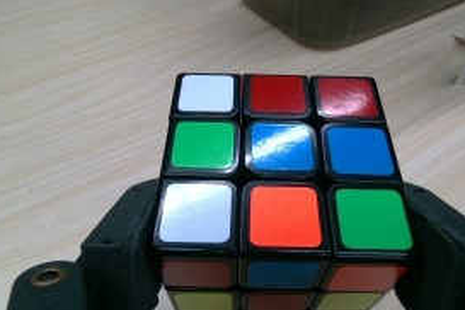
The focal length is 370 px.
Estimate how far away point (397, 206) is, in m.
0.08
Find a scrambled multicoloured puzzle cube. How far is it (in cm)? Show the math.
Location: (281, 234)
Edge pixels: (159, 200), (404, 200)
Apparent size = 404 - 159 = 245 px
True size ~ 5.2 cm
Depth = focal length * true size / apparent size = 370 * 5.2 / 245 = 7.9 cm
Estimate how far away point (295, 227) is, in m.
0.07
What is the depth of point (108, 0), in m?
0.34
